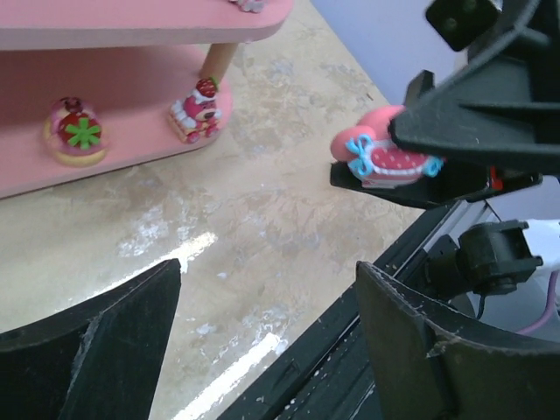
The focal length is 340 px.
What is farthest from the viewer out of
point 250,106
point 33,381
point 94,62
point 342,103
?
point 342,103

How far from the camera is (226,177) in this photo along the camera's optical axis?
0.43 m

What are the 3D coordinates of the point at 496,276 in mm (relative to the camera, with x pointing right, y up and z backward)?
(256, -77, -409)

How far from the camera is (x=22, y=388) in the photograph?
59 mm

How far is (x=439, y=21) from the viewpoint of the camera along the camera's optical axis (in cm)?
23.7

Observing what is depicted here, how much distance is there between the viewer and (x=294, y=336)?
0.39 m

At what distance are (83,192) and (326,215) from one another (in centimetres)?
30.3

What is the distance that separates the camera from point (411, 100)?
0.798 feet

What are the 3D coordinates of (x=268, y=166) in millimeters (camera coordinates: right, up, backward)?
(-24, 64, -475)

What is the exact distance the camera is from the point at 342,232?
492mm

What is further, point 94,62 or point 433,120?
point 94,62

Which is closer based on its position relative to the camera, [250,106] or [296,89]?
[250,106]

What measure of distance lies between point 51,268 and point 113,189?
3.81 inches

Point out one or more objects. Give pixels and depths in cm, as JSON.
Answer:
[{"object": "green-starred toy", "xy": [77, 131], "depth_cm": 28.2}]

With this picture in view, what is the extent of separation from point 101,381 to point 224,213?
0.33m

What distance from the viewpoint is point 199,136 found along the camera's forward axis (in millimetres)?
391

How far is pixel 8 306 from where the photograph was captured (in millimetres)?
276

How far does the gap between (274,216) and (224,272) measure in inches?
4.12
